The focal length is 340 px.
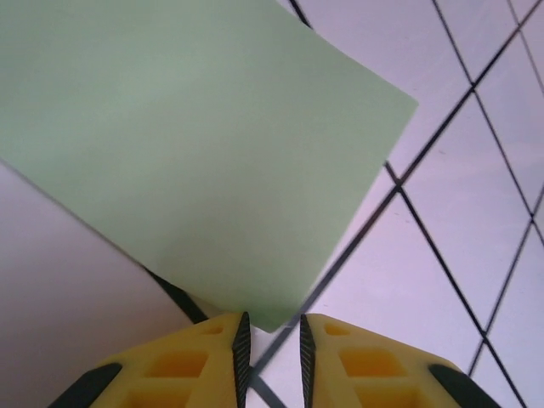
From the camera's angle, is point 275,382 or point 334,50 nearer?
point 275,382

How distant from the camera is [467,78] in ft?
0.64

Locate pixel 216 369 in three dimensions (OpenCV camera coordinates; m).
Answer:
(-0.010, 0.031, 0.062)

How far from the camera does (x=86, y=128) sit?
3.31 inches

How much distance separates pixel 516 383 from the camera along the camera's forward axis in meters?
0.19

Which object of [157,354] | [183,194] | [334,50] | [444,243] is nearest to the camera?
[157,354]

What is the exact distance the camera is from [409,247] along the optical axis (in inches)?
5.89

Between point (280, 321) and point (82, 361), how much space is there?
57mm

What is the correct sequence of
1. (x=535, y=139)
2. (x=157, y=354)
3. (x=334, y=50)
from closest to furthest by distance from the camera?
(x=157, y=354) → (x=334, y=50) → (x=535, y=139)

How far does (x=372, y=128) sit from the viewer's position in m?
0.14

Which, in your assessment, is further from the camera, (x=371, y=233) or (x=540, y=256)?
(x=540, y=256)

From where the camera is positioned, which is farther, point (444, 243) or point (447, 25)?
point (447, 25)

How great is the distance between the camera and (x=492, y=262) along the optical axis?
7.45 inches

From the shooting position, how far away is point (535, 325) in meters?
0.21

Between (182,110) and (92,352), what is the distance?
0.07m

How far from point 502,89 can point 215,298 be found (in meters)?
0.23

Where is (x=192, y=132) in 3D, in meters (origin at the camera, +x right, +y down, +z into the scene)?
(-0.023, -0.022, 0.100)

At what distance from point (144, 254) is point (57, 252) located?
2.0 cm

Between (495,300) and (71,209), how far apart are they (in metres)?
0.21

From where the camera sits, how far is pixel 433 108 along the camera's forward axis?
0.564 ft

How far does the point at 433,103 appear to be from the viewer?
0.565 feet

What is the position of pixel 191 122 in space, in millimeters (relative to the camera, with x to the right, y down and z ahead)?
(-23, -25, 100)

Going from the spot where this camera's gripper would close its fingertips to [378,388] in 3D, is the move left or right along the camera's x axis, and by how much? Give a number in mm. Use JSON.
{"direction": "right", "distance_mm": 17}

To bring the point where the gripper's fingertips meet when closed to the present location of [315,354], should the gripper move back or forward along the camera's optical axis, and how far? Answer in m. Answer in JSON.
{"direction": "back", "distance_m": 0.025}

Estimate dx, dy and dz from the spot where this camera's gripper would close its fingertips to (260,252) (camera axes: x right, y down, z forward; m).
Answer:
(-0.005, -0.019, 0.014)

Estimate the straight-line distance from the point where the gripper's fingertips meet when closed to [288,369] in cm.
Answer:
2.5
